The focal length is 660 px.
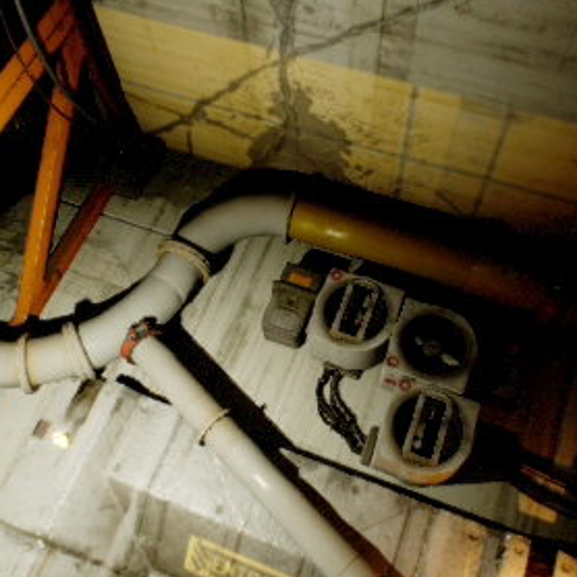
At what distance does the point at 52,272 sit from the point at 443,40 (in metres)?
4.87

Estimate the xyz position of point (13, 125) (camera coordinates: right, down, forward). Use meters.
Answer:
(-2.88, -1.70, 6.92)

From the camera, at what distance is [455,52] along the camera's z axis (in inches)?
219

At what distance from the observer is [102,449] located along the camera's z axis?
6.45m

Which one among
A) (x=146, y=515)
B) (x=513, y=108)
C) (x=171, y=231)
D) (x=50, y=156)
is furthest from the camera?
(x=171, y=231)

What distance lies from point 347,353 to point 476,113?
2.58 m

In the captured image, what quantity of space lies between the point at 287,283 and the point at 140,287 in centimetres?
155

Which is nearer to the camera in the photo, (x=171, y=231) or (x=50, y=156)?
(x=50, y=156)

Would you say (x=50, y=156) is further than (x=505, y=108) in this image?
Yes

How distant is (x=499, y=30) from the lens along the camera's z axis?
5213 millimetres

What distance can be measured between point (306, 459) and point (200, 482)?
3.39ft

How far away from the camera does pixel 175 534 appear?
6.34 metres

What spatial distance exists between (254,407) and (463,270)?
2.60m

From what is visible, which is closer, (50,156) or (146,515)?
(146,515)

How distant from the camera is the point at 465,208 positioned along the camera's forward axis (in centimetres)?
731

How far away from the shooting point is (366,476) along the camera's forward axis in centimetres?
658

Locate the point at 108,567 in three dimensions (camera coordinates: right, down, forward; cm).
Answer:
(-170, 265, 629)

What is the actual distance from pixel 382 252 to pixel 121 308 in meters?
2.79

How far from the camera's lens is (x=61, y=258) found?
767 centimetres

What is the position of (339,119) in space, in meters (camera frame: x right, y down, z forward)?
(0.52, -1.73, 6.81)

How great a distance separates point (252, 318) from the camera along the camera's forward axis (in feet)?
24.3

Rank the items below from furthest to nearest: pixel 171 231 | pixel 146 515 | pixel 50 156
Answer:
1. pixel 171 231
2. pixel 50 156
3. pixel 146 515

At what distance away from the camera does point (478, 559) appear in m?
5.93
